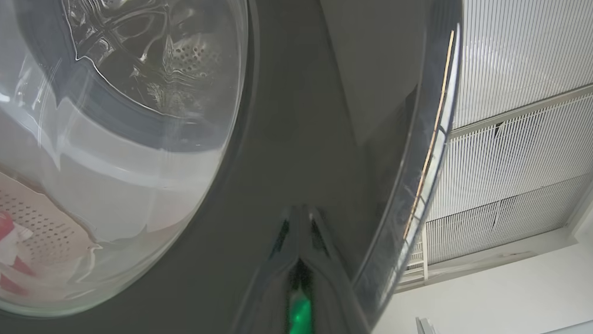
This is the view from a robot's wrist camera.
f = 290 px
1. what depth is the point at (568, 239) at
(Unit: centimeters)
230.2
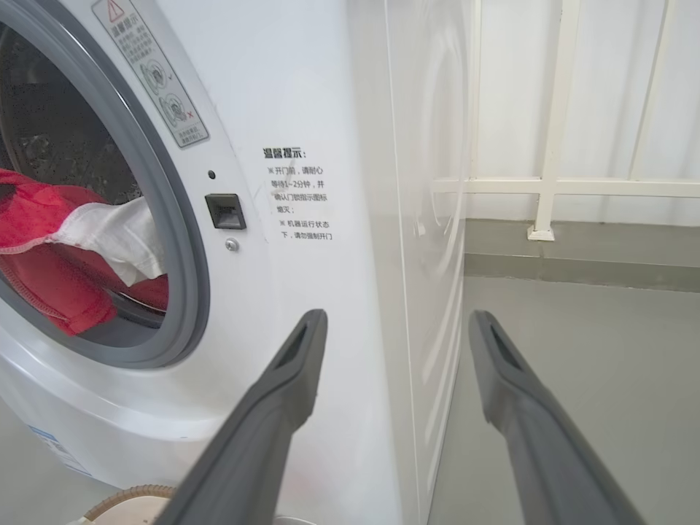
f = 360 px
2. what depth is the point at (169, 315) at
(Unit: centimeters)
29.4
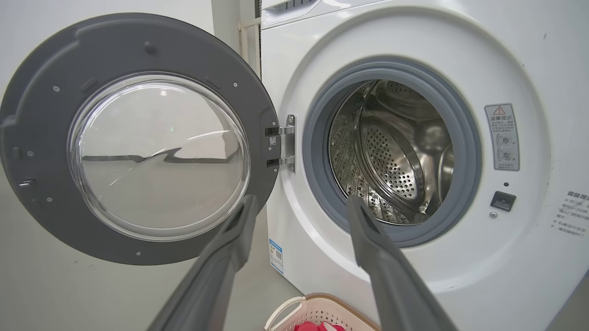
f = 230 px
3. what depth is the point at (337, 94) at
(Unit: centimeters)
44.0
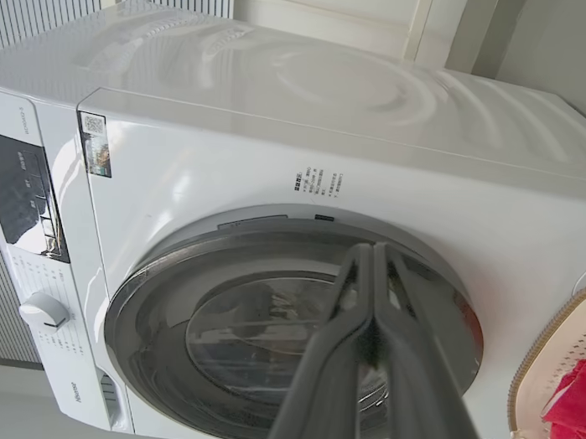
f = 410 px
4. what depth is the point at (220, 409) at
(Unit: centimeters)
66.5
